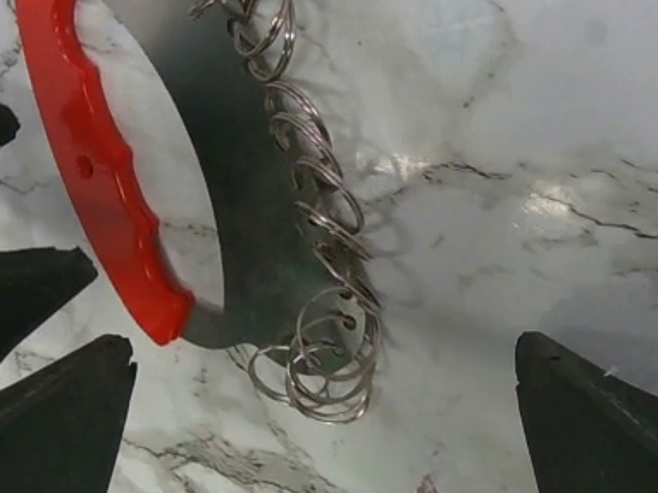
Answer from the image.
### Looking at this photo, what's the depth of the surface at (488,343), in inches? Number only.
6.3

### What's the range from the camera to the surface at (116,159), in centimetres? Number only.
20.2

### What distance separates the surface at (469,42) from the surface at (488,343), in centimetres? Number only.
6.9

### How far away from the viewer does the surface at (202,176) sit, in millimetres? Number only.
193

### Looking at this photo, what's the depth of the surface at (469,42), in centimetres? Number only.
14.0

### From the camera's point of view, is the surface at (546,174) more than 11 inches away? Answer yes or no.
No.

